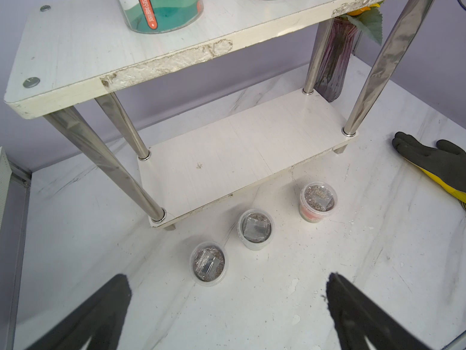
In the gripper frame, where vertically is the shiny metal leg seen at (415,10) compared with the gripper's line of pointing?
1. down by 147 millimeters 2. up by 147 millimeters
2
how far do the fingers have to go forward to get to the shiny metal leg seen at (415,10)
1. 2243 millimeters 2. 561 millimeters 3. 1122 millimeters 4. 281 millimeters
4
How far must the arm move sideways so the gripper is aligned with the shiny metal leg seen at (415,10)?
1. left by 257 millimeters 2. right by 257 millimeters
2
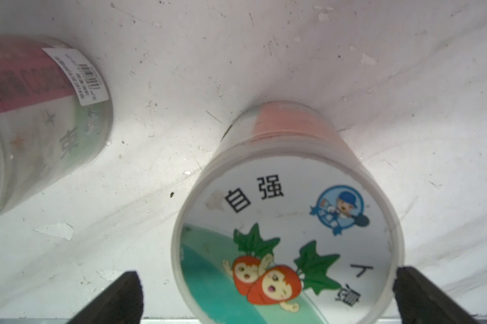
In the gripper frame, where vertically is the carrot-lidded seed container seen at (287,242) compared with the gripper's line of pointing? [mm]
Up by 15 millimeters
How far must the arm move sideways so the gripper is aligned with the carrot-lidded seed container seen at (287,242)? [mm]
Right by 7 millimeters
